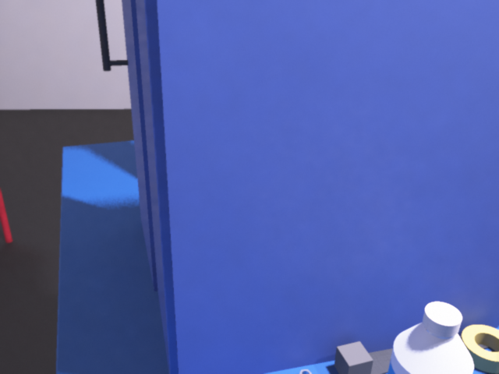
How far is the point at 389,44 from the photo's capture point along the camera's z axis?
416 millimetres

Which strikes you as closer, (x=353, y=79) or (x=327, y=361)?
(x=353, y=79)

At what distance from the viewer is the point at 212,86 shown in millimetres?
394

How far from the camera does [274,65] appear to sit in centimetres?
39.9

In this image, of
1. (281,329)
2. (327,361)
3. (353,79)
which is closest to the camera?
(353,79)

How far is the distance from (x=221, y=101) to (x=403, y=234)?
251mm

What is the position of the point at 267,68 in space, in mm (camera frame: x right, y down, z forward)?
(14, -97, 399)

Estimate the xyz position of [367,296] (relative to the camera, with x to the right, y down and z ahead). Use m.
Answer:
(0.132, 0.122, 0.544)

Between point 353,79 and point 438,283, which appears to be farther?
point 438,283

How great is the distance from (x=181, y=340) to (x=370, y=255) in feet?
0.72

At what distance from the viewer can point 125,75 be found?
3.93 m

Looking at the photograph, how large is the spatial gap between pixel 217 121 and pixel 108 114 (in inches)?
145.79

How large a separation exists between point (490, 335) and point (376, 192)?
26.8 centimetres

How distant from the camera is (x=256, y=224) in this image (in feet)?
1.52

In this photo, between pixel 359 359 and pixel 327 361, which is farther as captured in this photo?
pixel 327 361

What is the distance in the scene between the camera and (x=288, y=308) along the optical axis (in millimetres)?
522

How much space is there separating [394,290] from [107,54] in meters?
0.49

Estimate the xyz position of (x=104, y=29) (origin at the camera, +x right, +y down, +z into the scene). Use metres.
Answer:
(-0.199, -0.215, 0.668)

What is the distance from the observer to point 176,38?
14.58 inches

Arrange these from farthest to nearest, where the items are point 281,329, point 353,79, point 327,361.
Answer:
point 327,361
point 281,329
point 353,79

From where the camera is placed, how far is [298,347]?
553 millimetres

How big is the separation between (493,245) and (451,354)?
0.19 m

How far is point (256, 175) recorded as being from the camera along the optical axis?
17.34 inches
